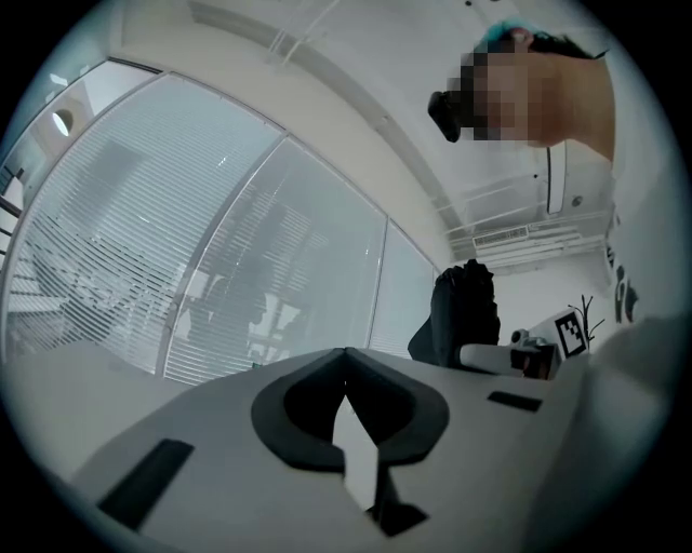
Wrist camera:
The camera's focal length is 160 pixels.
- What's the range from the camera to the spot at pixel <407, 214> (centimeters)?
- Approximately 170.9 cm.
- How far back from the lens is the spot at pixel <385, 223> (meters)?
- About 1.388 m from the camera.
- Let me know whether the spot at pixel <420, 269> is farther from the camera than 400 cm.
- Nope
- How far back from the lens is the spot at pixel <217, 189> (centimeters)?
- It's 57.7 cm away.
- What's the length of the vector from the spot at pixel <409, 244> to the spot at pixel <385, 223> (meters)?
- They're about 0.425 m apart.
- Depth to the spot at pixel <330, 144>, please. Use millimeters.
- The spot at pixel <330, 144> sits about 1068 mm away.
